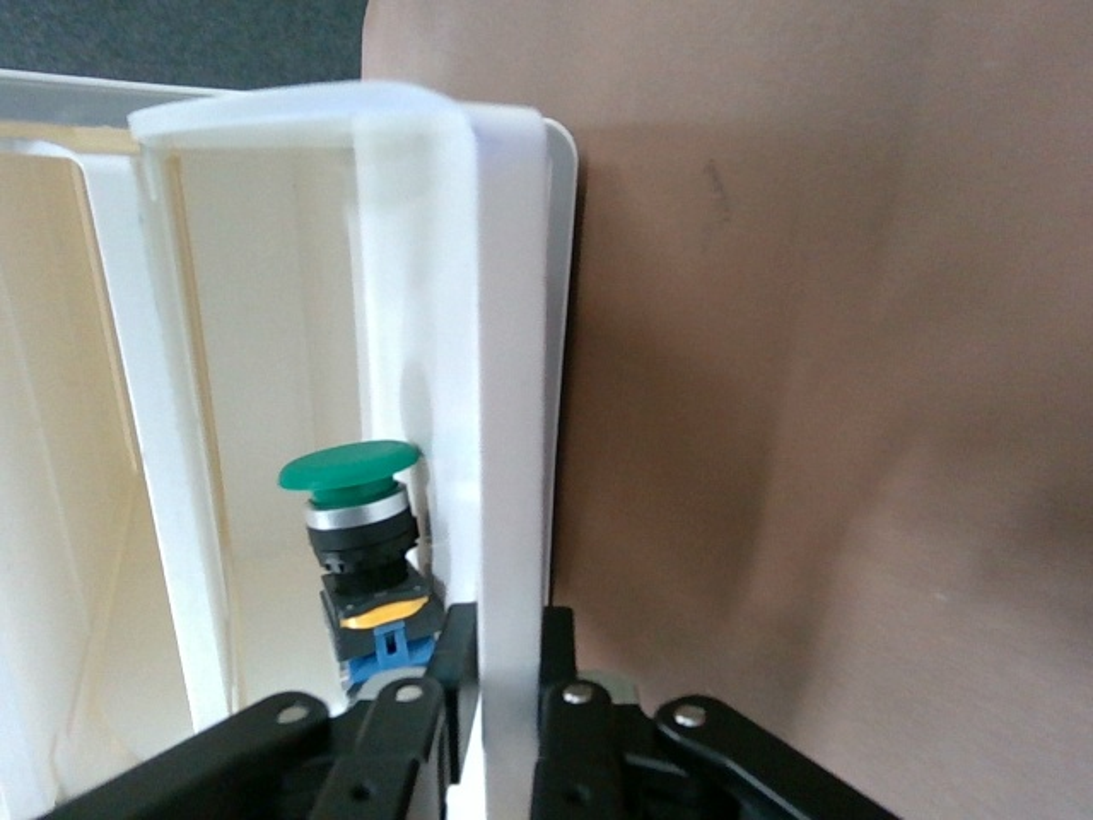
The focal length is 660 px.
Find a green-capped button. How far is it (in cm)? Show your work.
Location: (350, 474)
Endpoints: (283, 488), (416, 462)
Size in pixels = √((416 − 283)² + (488 − 462)²) = 136 px
True size ≈ 4.2 cm
Depth = focal length × true size / size in pixels = 660 × 4.2 / 136 = 20.4 cm
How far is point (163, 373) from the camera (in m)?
0.21
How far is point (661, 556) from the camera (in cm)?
23.3
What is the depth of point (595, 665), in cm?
29.0
